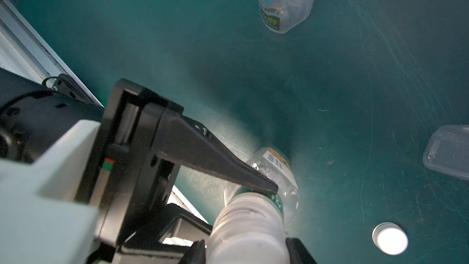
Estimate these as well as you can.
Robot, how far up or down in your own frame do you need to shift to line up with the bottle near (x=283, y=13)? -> It's 5.1 in up.
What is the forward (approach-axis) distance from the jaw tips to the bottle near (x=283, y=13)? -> 8.2 in in the pointing direction.
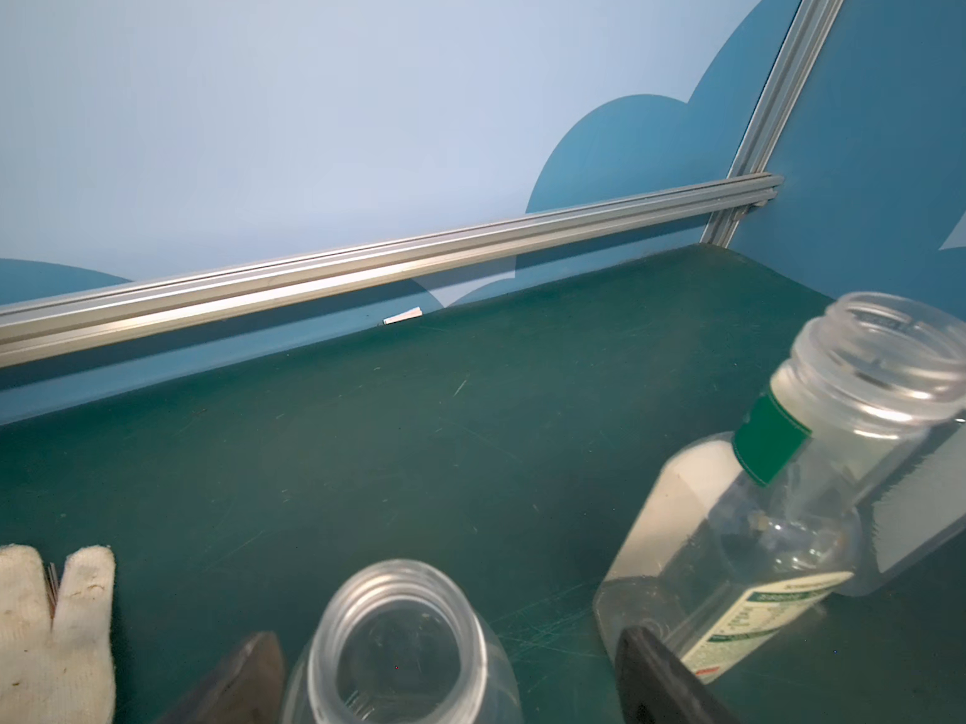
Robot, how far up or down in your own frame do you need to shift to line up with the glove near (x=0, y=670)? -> It's 4.6 in down.
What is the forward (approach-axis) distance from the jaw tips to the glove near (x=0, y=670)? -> 2.6 in in the pointing direction.
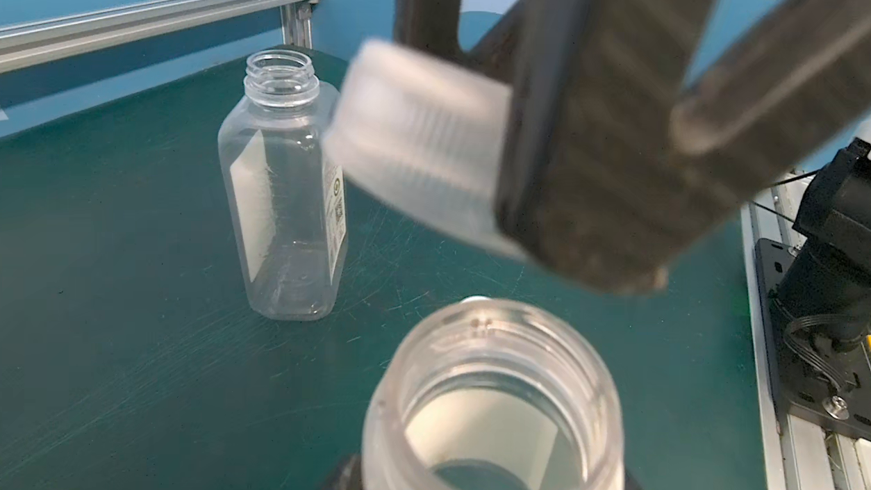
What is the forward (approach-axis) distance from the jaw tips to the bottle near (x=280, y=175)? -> 6.8 in in the pointing direction.
